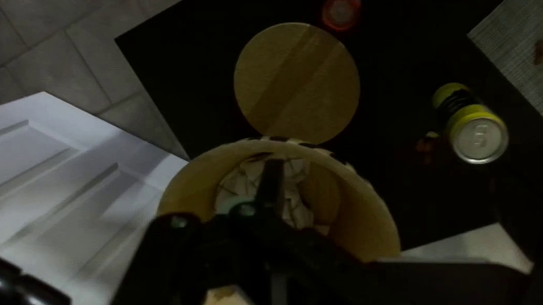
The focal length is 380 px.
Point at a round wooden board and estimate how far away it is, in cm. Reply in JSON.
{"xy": [297, 82], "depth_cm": 54.6}
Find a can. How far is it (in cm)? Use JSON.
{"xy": [478, 136], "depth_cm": 40.6}
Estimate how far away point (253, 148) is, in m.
0.431
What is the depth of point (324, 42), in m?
0.523
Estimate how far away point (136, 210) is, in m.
1.167
